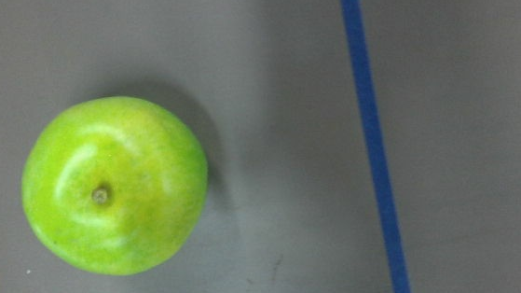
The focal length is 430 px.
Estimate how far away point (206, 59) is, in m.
0.230
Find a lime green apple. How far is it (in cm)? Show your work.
Pixel: (115, 186)
Opposite edges: (68, 263), (161, 107)
Apparent size = √((161 - 68)² + (263 - 107)²) = 182 px
Real size ≈ 8.3 cm
Distance = focal length · real size / apparent size = 430 · 8.3 / 182 = 19.6 cm
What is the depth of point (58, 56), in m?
0.229
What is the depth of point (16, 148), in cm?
23.5
